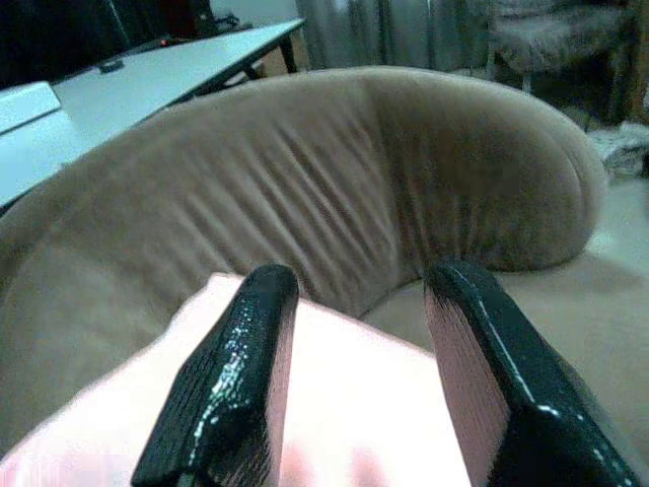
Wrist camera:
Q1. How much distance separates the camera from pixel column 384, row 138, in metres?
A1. 0.622 metres.

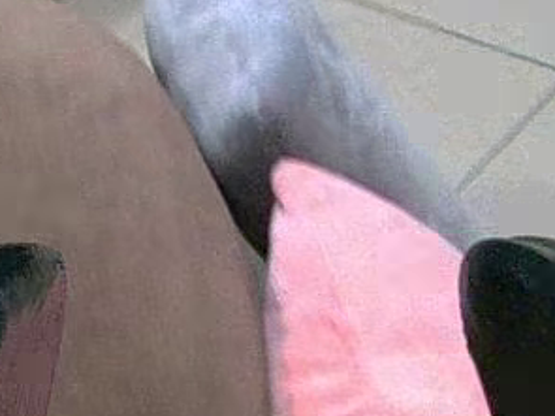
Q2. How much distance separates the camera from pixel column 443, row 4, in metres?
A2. 0.989 metres.

